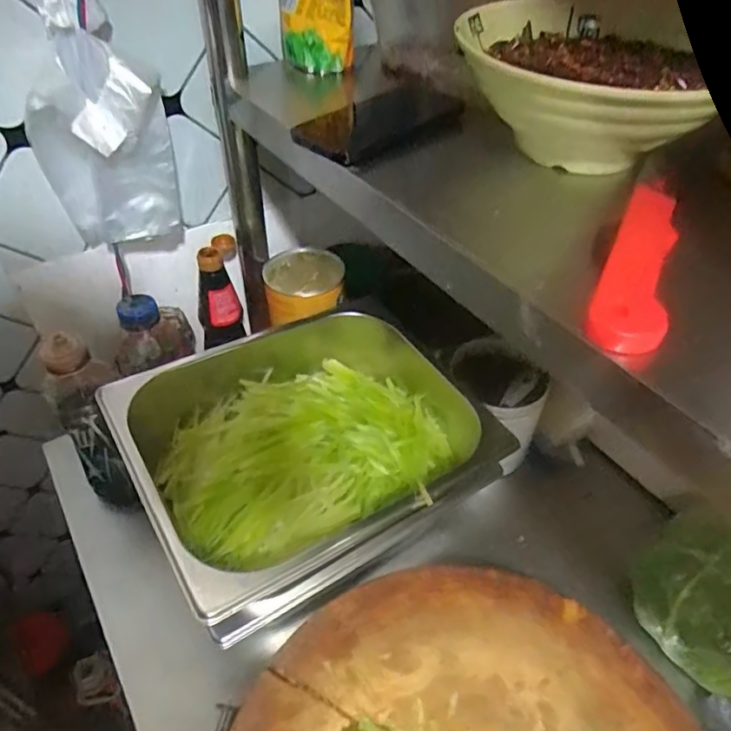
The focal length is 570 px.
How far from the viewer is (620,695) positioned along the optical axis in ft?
1.514

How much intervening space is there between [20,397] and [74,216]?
14.97 inches

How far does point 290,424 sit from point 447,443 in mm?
174

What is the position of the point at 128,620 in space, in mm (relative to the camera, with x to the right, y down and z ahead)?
(-265, 284, 639)

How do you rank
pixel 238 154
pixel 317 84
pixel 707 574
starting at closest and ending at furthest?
1. pixel 707 574
2. pixel 317 84
3. pixel 238 154

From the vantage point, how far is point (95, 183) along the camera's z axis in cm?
56.5

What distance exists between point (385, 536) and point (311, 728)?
167 mm

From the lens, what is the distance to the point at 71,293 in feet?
2.178

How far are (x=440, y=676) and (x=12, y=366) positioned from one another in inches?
28.10

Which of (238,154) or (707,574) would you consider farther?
(238,154)

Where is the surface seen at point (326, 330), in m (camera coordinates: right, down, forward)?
(-0.044, -0.040, 0.653)

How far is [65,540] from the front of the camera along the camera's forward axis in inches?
40.72

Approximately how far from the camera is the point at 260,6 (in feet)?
1.982

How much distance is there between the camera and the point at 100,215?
0.603 m

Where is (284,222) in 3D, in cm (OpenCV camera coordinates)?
(-10.6, -18.7, 75.0)

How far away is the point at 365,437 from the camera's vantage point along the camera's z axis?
590mm

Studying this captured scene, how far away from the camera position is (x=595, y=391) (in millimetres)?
549

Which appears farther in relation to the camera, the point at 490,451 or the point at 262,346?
the point at 262,346

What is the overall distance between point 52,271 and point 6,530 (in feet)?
1.846

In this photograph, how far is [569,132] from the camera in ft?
1.262

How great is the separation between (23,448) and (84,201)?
1.638 ft

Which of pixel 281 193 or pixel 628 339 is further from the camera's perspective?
pixel 281 193

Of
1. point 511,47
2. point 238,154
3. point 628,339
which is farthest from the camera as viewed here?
point 238,154
